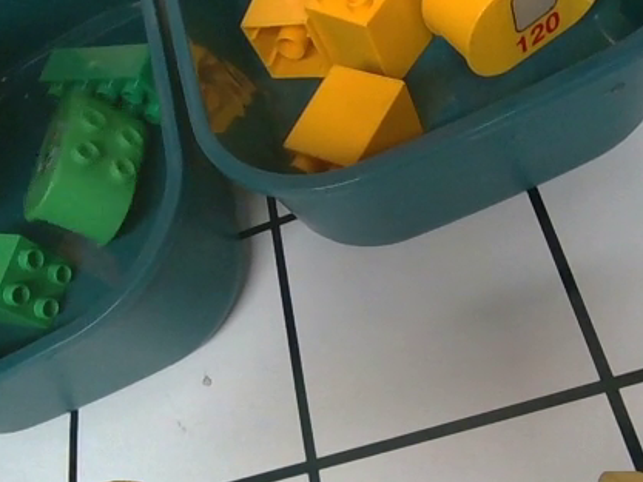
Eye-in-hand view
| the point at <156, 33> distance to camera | 22.8 centimetres |
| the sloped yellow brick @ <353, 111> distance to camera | 22.0 centimetres |
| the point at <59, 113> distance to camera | 28.1 centimetres |
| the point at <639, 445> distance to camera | 16.8 centimetres |
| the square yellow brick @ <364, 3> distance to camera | 23.1 centimetres |
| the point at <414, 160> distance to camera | 16.5 centimetres |
